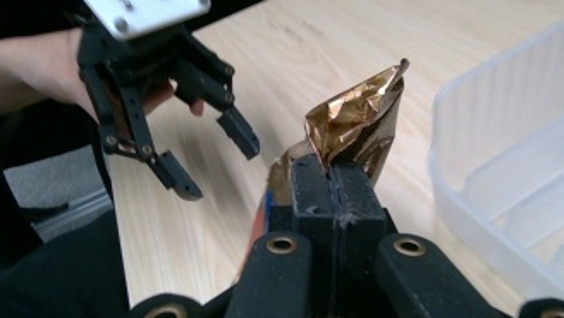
the spot at pixel (485,67) range from camera (centimeters): 21.6
the spot at pixel (196,172) range from camera (centimeters): 34.9
the spot at pixel (219,219) minus the spot at pixel (281,274) depth (centimeters): 24.2
distance camera to the spot at pixel (308,171) (centimeters): 9.9
distance from camera to the spot at pixel (508,172) (centimeters): 24.8
the spot at pixel (497,219) z-depth (centimeters): 24.5
